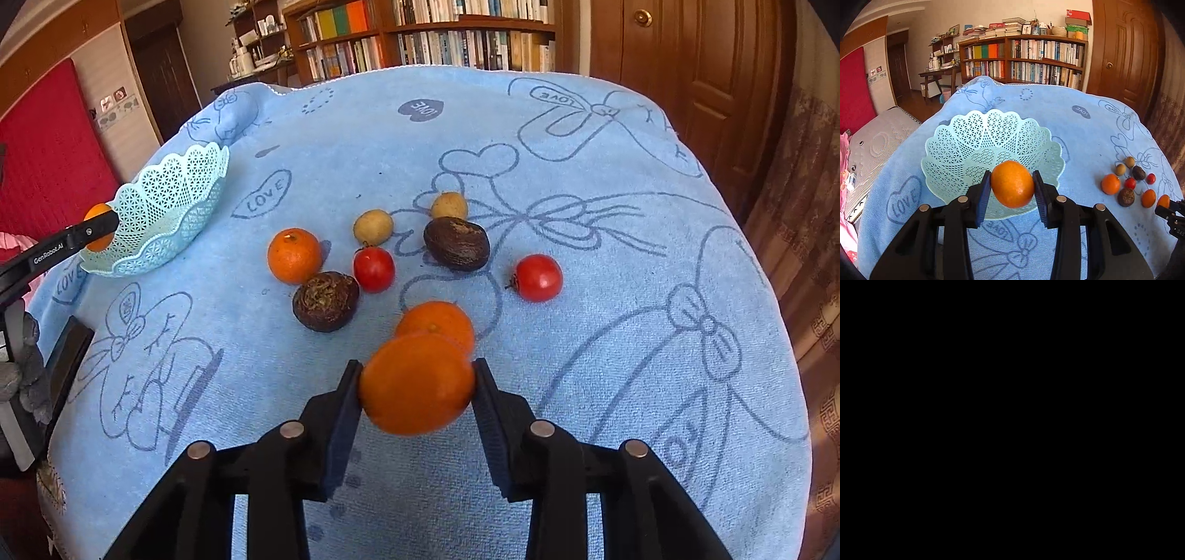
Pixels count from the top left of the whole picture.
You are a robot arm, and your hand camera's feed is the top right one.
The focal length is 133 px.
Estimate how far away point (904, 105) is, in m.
2.484
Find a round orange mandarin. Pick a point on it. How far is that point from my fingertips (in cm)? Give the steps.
Where the fingertips would meet: pixel (1010, 175), depth ~ 13.1 cm
Round orange mandarin: pixel (1012, 184), depth ~ 9.9 cm
Forward = object depth - fingertip depth = 9.9 - 13.1 = -3.2 cm
Right of the fingertips ~ 0.2 cm
Down from the fingertips ~ -0.1 cm
Total distance = sqrt(forward**2 + right**2 + down**2) = sqrt((-3.2)**2 + 0.2**2 + (-0.1)**2) = 3.2 cm
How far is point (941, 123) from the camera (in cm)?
24.0
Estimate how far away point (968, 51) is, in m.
1.511
